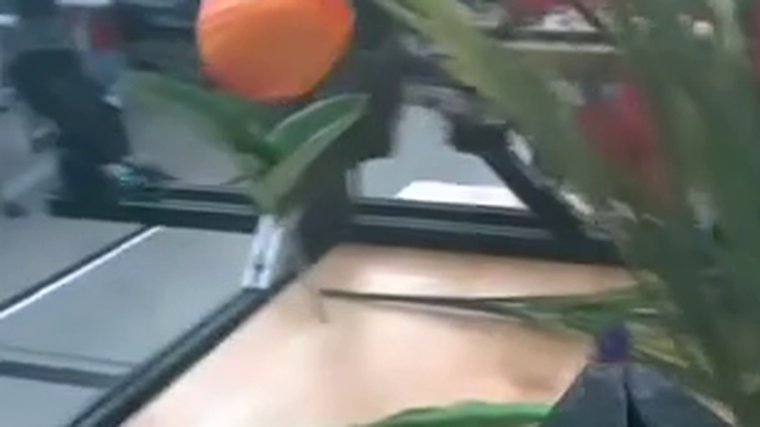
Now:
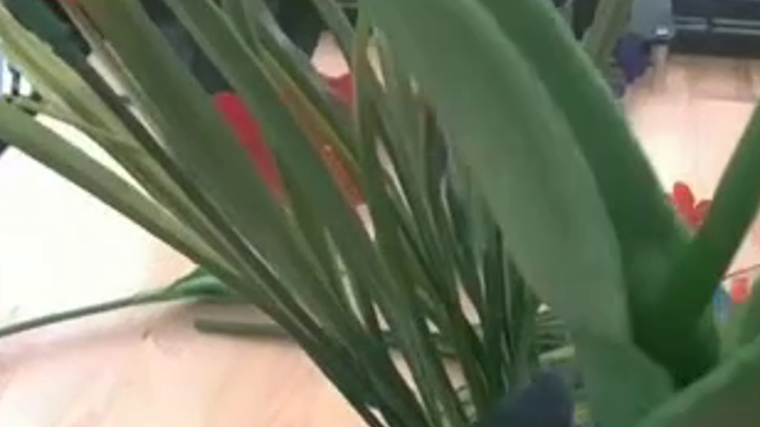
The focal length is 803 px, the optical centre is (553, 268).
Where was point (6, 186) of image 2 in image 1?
[241, 351]
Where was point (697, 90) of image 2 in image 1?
out of view
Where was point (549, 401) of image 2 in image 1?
on the gripper
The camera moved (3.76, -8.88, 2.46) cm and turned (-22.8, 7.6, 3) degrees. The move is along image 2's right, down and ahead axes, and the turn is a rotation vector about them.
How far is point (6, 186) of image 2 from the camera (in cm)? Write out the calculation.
In image 1: (241, 351)
Lens distortion: small
With the camera's turn undone = (241, 351) rotated by (22.8, -7.6, -3) degrees = (92, 40)
Shift in y = 40 - 186 = -146 px
Pixels from centre = 40 - 268 = -228 px
Depth = (focal length · move down - pixels from centre · move ahead) / shift = (803 · (-8.88) - (-228) · 2.46) / (-146) = (-7130.64 - (-560.88)) / (-146) = -6569.76 / (-146) = 45.0 cm
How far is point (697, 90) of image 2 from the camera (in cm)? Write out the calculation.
In image 1: out of view, so can't triangulate
Depth ≈ 55.2 cm
